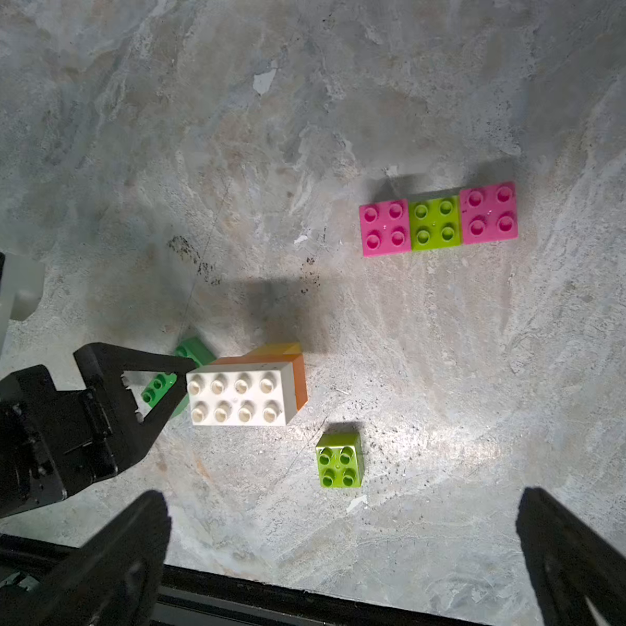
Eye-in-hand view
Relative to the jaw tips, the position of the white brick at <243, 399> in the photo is higher.
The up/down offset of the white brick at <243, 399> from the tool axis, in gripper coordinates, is 52 millimetres down.
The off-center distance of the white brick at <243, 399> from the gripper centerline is 58 millimetres to the left.
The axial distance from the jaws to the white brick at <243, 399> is 103 millimetres.
